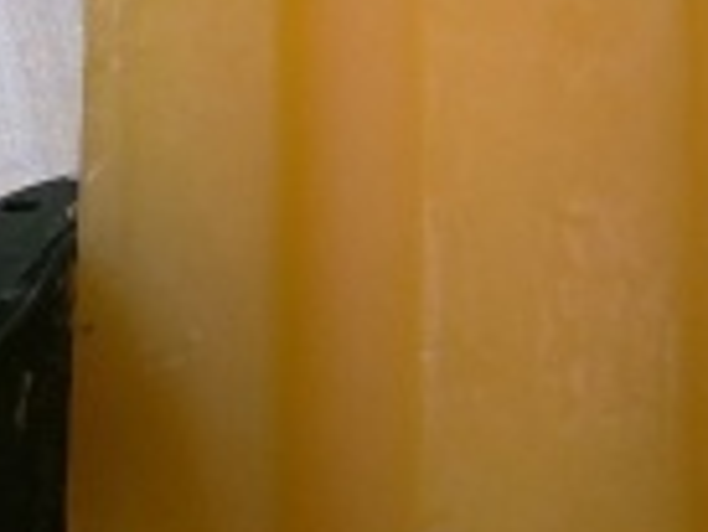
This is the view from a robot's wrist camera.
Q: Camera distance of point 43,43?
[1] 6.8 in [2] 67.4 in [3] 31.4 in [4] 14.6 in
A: 1
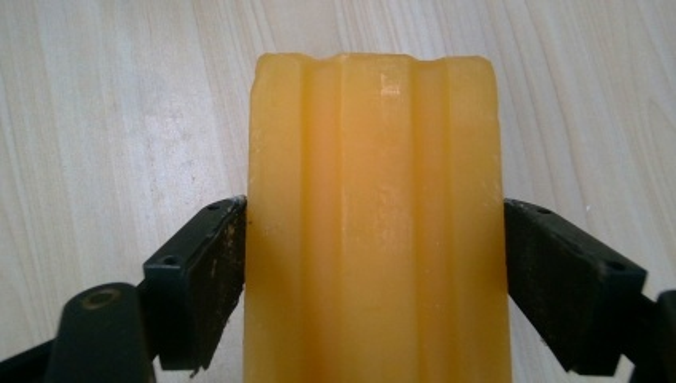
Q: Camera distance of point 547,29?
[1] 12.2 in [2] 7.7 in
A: 2
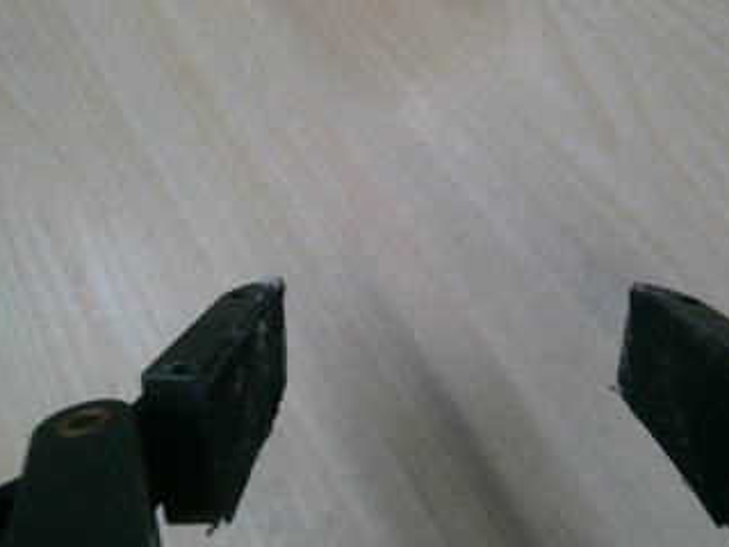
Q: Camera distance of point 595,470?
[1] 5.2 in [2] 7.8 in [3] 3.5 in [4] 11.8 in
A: 1
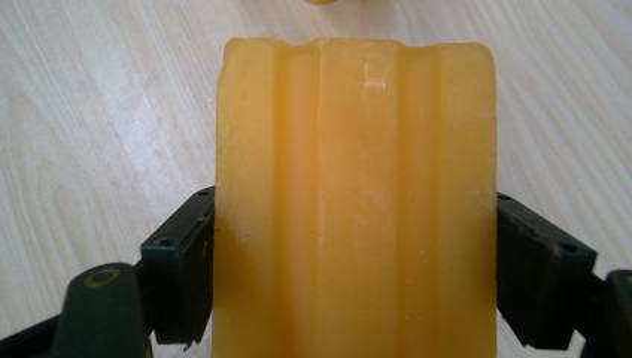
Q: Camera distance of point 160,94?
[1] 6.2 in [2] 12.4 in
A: 1
